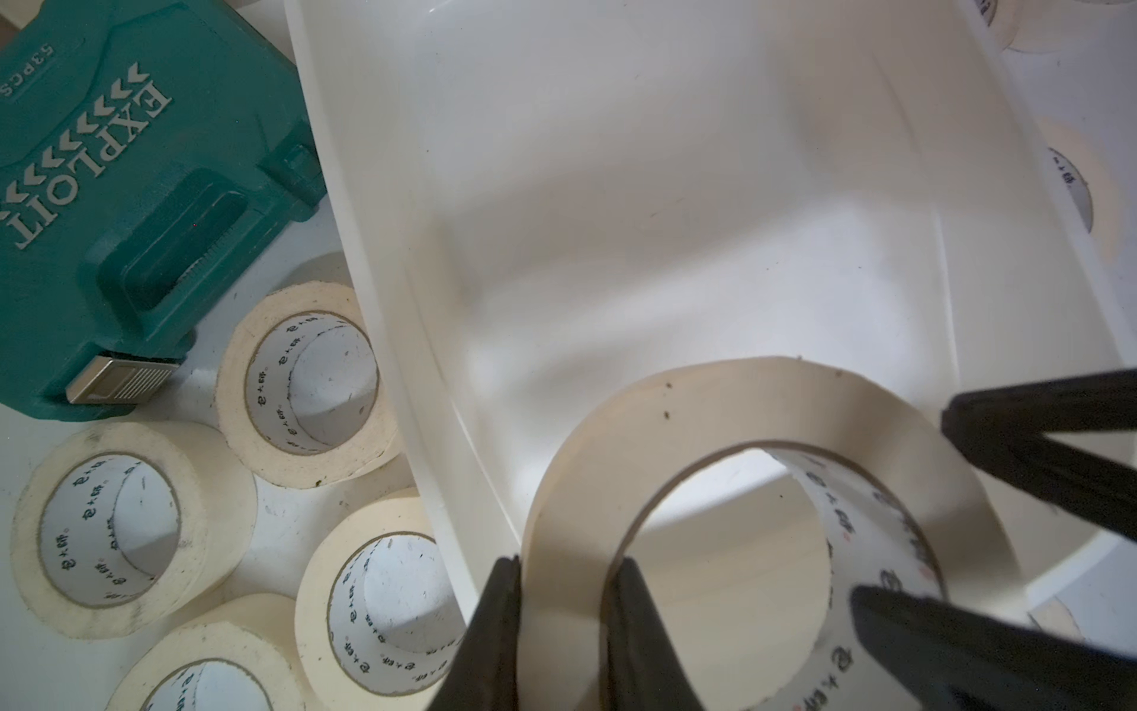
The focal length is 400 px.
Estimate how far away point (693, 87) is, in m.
0.288
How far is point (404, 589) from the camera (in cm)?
25.4
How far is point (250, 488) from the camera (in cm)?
25.8
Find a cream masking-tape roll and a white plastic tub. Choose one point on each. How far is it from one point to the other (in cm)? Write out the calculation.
Cream masking-tape roll: pixel (381, 628), depth ≈ 25.2 cm
White plastic tub: pixel (633, 188), depth ≈ 28.0 cm
Difference in the image plane ≈ 31.9 cm
Depth difference = 28.0 - 25.2 = 2.8 cm
Distance = √(difference in the image plane² + depth difference²) = √(31.9² + 2.8²) = 32.0 cm
